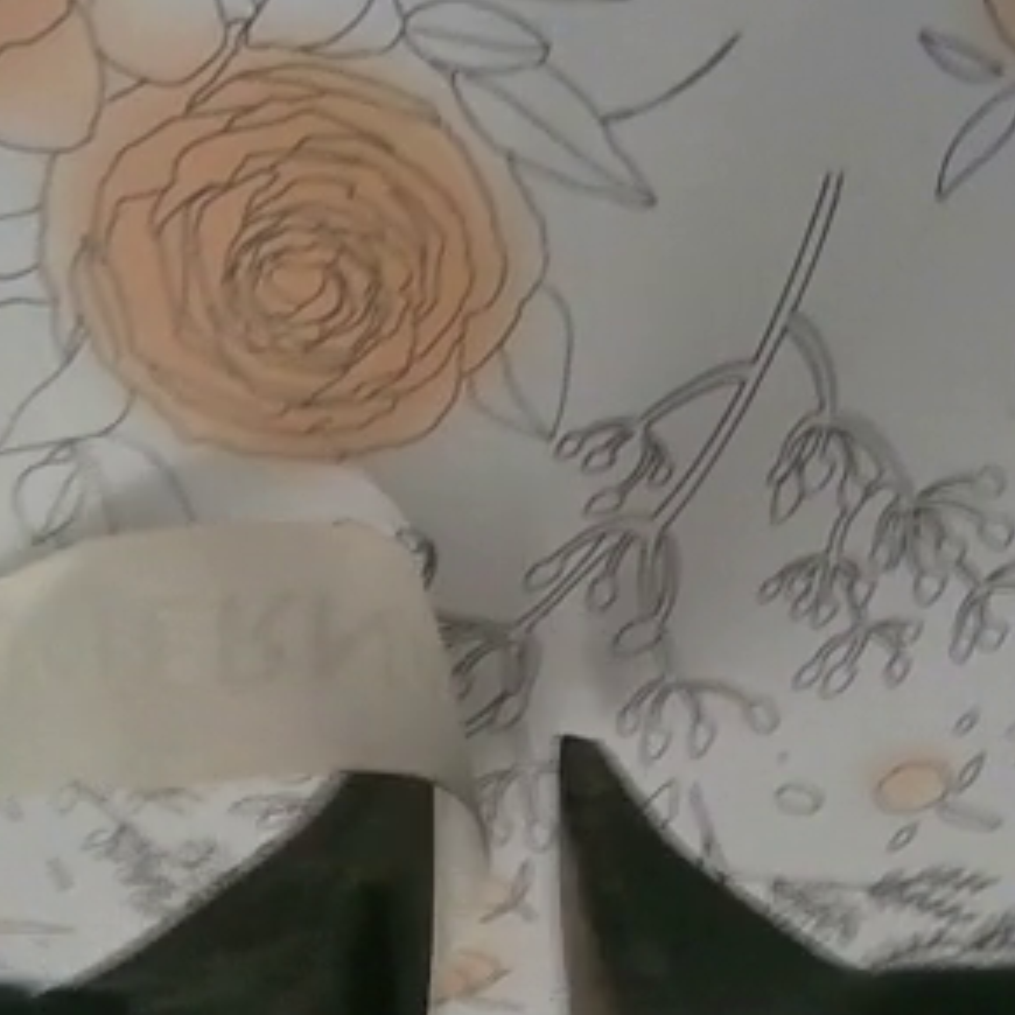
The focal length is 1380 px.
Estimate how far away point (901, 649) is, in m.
0.150
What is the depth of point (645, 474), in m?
0.134
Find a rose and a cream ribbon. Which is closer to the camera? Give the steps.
Rose: at (288, 253), depth: about 11.8 cm
Cream ribbon: at (218, 649), depth: about 14.7 cm
Compare the depths: 11.8 < 14.7
Closer: rose
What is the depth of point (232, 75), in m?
0.108
